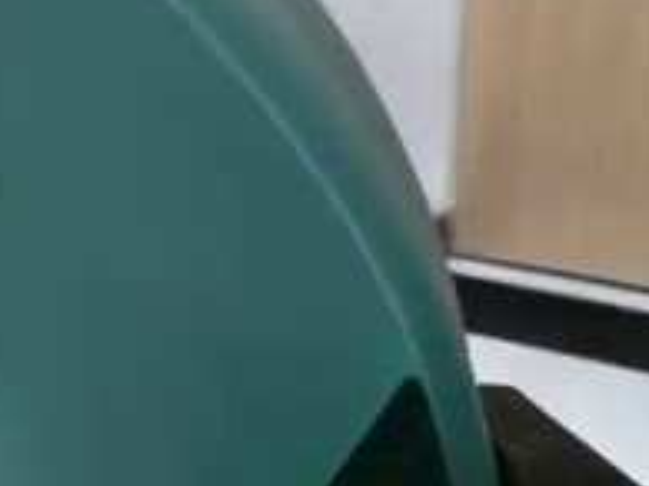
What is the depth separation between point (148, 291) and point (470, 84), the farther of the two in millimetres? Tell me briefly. Around 82 millimeters, I think.
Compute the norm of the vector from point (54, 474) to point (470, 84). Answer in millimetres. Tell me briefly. Estimated: 110 millimeters.
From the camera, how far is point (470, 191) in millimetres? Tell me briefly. Estimated at 213 millimeters.
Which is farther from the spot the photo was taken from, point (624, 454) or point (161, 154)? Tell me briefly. Point (624, 454), by depth.
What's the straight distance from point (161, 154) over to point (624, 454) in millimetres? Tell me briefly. Straight line: 313 millimeters.
